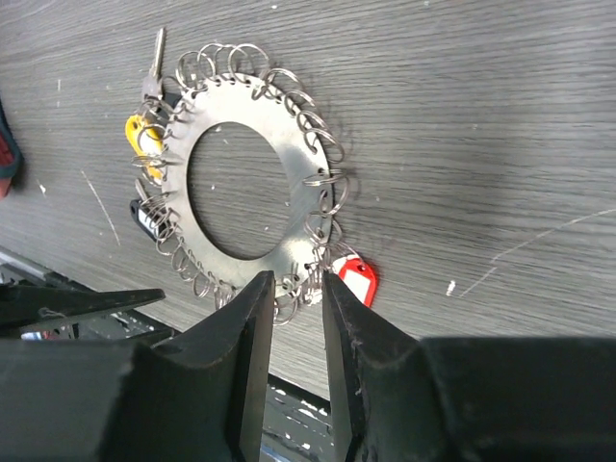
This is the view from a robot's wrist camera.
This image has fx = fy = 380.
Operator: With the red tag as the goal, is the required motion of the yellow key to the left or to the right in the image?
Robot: right
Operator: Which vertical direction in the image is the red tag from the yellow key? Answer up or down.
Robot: down
